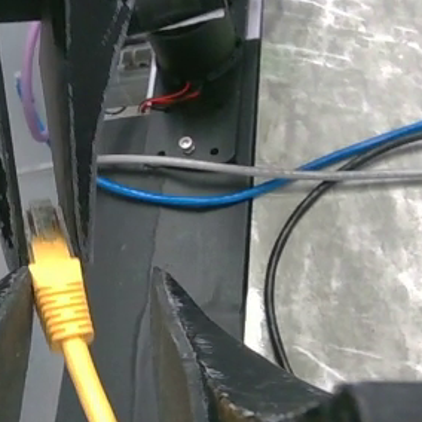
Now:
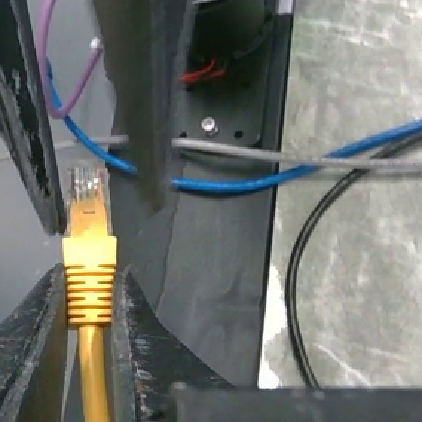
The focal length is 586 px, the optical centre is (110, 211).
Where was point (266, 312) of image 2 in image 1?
[247, 318]
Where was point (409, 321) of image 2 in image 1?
[380, 321]
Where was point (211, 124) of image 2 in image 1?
[188, 142]
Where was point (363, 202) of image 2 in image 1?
[333, 212]
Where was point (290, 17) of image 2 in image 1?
[258, 42]
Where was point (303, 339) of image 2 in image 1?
[283, 342]
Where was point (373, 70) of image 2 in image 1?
[337, 90]
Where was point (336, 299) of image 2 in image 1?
[312, 303]
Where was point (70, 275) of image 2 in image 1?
moved
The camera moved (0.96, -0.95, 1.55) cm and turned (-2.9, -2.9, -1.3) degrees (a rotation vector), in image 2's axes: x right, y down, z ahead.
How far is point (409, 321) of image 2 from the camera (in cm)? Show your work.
Same point in image 1: (380, 321)
Lens distortion: small
Without the rotation = (380, 321) rotated by (2.9, 2.9, 1.3) degrees = (412, 299)
Parallax in y = 299 - 321 = -22 px
Pixels from centre = 299 - 211 = 88 px
Depth = (focal length * move down - pixels from centre * move ahead) / parallax = (586 * (-0.95) - 88 * 1.55) / (-22) = (-556.7 - 136.4) / (-22) = -693.1 / (-22) = 31.5 cm
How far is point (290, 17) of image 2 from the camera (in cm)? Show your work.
Same point in image 1: (258, 42)
Lens distortion: small
Without the rotation = (258, 42) rotated by (2.9, 2.9, 1.3) degrees = (297, 11)
Parallax in x = 297 - 290 = 7 px, too small to triangulate
Depth ~ 43.3 cm
